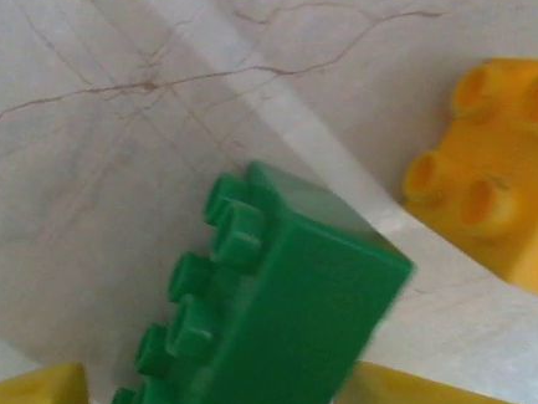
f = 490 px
If the image were flipped so that left becomes right, which side of the yellow brick at (531, 183) would the green brick at (251, 364) be on, right or left?
Right
If the arms must not cross, with one working from the image's left and the other from its right, which object goes to the right arm, the green brick at (251, 364) or the yellow brick at (531, 183)?
The yellow brick
